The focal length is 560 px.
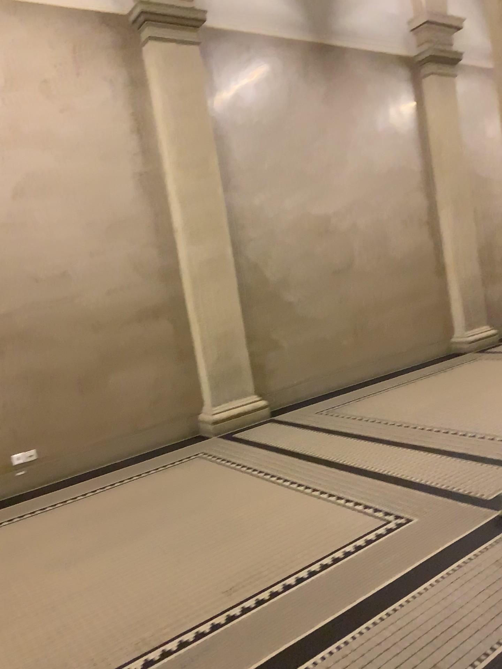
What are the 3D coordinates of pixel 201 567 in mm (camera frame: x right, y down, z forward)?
(-255, 1262, 2928)

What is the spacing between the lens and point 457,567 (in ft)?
8.24

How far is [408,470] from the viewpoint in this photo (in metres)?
3.83

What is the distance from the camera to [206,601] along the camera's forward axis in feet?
8.46

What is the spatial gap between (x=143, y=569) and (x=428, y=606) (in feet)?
4.94

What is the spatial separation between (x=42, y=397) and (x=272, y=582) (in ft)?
9.98

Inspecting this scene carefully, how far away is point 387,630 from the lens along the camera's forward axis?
2.18 m

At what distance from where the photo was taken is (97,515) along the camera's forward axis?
3955 mm

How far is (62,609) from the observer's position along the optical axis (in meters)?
2.73

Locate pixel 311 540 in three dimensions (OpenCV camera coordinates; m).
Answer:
(0.33, 1.17, 3.03)

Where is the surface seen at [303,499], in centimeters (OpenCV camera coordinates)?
(35, 113, 366)

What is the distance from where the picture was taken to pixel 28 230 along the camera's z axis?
489 centimetres

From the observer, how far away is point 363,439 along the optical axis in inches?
183

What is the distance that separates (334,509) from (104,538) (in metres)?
1.46

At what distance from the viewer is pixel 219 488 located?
4.09 m
